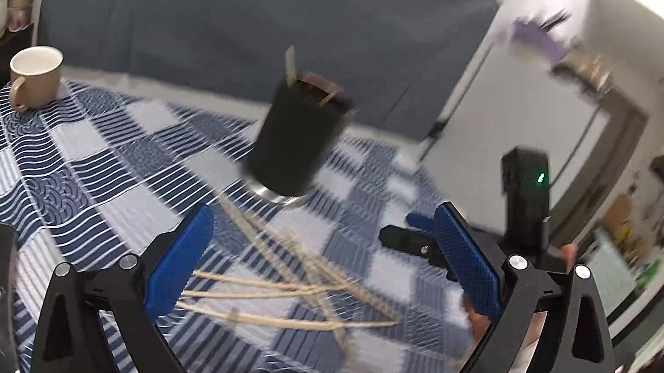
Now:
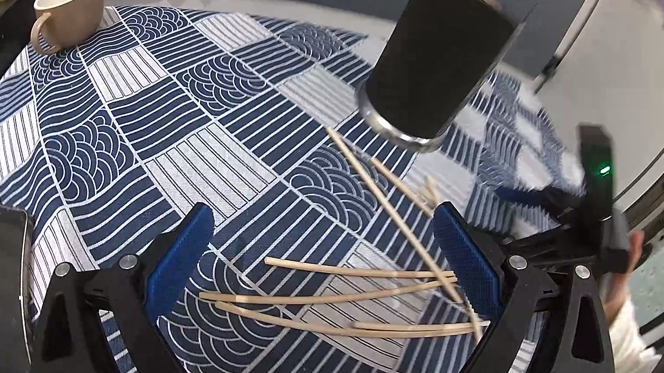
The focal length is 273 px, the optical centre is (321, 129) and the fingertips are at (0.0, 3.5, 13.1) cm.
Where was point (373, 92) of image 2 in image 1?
[252, 166]
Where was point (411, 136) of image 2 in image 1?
[282, 197]
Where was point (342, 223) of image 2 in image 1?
[223, 252]
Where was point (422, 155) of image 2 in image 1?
[285, 212]
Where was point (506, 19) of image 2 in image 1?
[335, 113]
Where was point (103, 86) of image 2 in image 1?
[64, 148]
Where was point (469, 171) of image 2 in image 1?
[328, 222]
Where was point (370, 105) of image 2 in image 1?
[251, 174]
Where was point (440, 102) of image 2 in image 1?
[298, 174]
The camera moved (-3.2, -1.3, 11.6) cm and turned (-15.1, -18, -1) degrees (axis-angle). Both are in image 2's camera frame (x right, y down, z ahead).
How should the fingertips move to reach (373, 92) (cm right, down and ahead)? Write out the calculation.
Same point in image 1: (252, 166)
Lens distortion: too large to triangulate
Depth ≈ 26.4 cm
Right of the camera = (x - centre x) × depth / focal length = (373 - 321) × 26.4 / 273 = 5.0 cm
Down from the camera = (y - centre y) × depth / focal length = (92 - 129) × 26.4 / 273 = -3.6 cm
From the fingertips = (right, down, depth) - fingertips = (5.0, -3.6, 26.4) - (0.0, 3.5, 13.1) = (5.0, -7.1, 13.3) cm
Between the fingers? no
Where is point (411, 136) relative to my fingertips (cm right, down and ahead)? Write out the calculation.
Same point in image 1: (282, 197)
Lens distortion: too large to triangulate
Depth ≈ 26.0 cm
Right of the camera ≈ 8.8 cm
Down from the camera ≈ 0.7 cm
From the fingertips = (right, down, depth) - fingertips = (8.8, 0.7, 26.0) - (0.0, 3.5, 13.1) = (8.8, -2.8, 12.9) cm
Between the fingers? no
